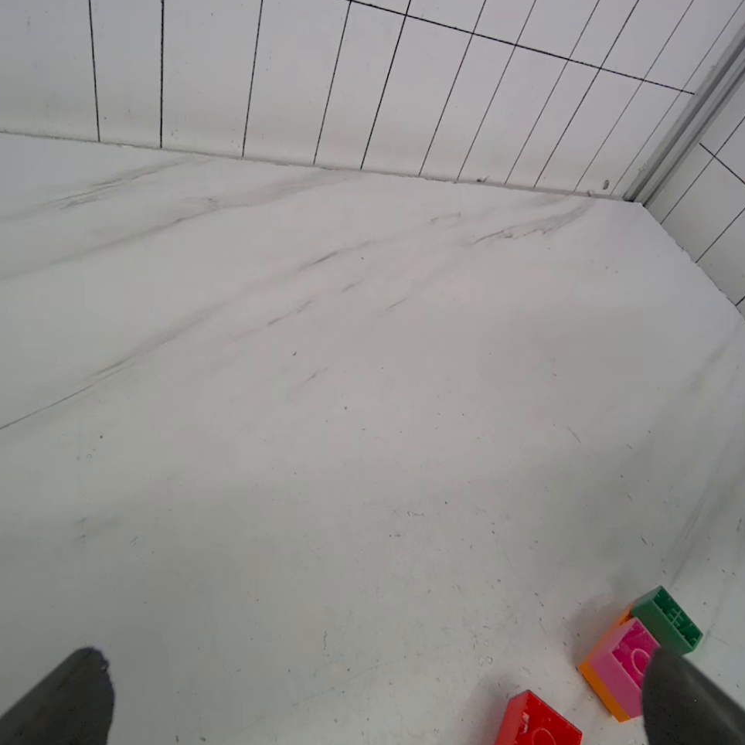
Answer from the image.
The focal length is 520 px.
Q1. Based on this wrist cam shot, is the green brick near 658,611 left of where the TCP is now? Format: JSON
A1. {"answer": false}

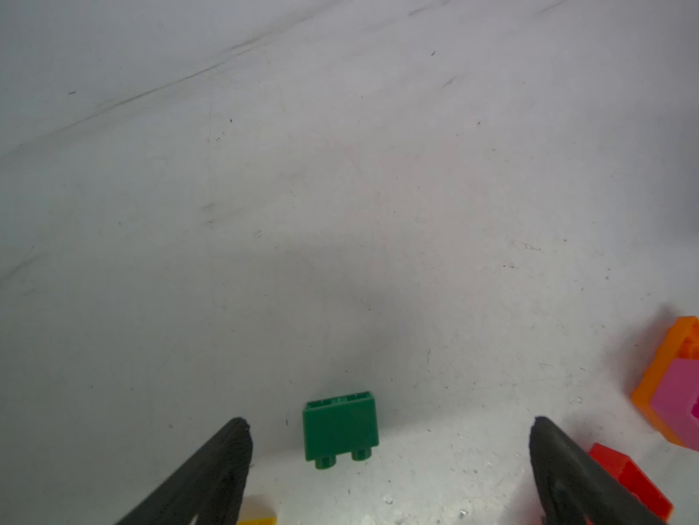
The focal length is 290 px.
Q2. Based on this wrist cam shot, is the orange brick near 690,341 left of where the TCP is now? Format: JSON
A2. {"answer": false}

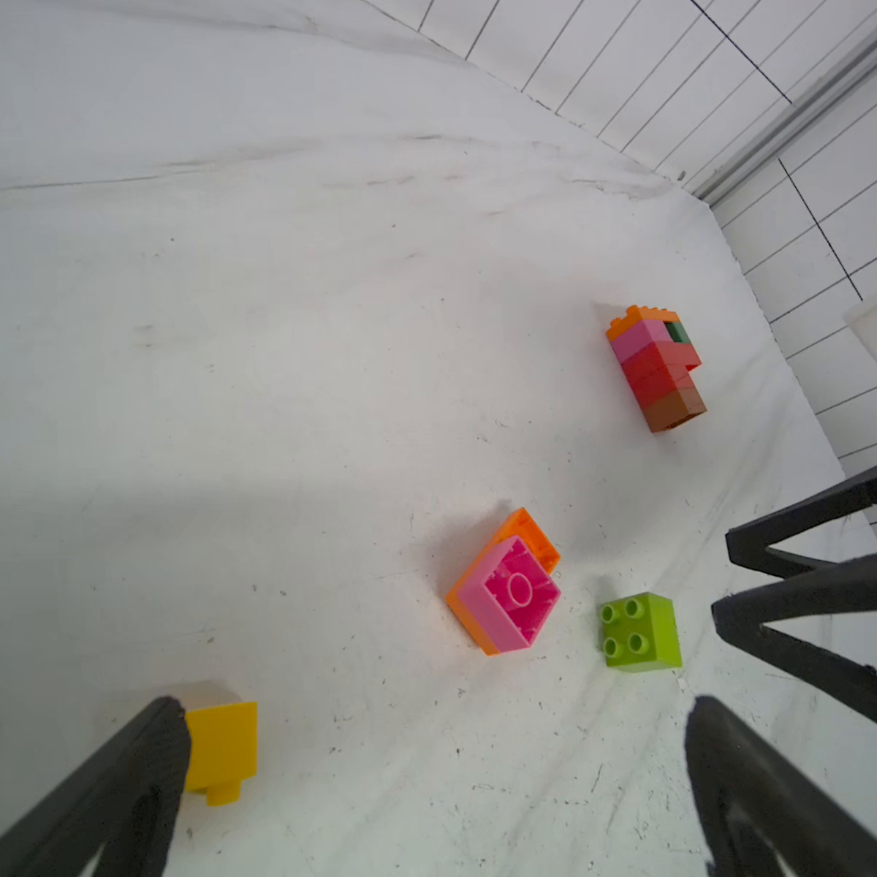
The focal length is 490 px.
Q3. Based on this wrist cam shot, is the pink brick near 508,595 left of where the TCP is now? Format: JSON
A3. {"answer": false}

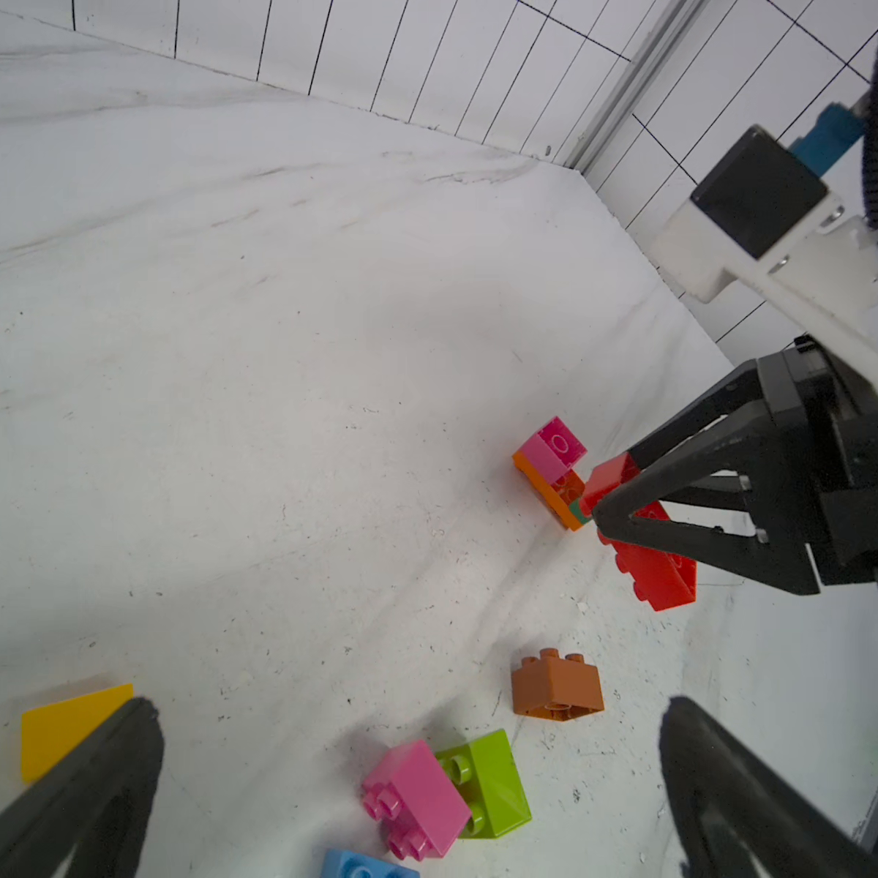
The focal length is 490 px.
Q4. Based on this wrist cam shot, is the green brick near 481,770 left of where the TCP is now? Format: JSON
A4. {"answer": false}

